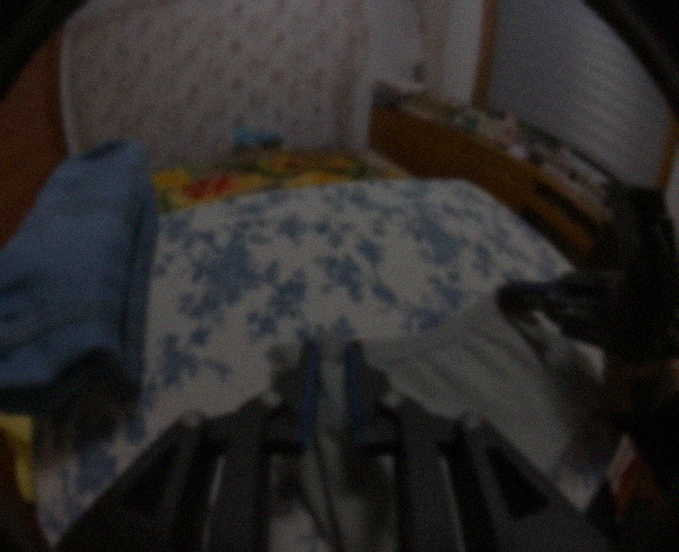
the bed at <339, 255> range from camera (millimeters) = 239
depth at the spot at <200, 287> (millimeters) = 197
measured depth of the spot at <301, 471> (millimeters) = 110
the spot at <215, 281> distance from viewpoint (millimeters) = 203
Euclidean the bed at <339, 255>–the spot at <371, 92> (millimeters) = 2191
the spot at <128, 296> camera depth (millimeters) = 144
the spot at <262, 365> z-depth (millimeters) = 157
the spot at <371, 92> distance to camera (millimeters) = 1726
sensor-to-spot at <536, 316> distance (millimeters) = 202
